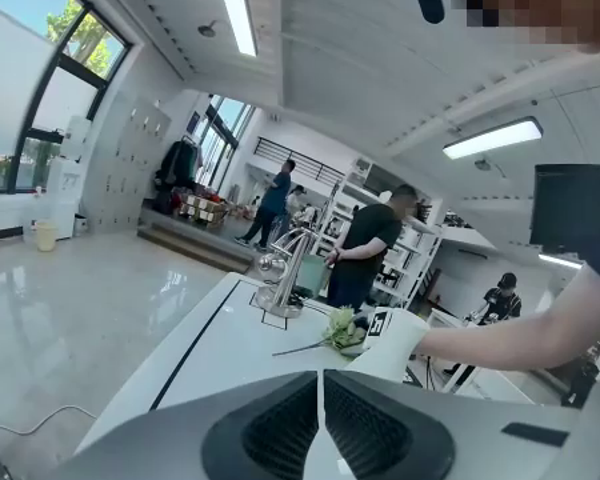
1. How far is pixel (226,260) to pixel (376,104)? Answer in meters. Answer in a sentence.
I'd say 3.03m.
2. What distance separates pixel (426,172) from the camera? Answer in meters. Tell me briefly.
Close to 3.12m.
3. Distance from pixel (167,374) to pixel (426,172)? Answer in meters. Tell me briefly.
Estimated: 4.01m.
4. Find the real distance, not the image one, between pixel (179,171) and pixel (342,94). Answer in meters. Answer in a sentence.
My estimate is 3.07m.
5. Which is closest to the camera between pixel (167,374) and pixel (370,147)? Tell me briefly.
Pixel (167,374), it seems.
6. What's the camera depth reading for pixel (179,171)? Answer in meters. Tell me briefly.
About 3.51m from the camera.
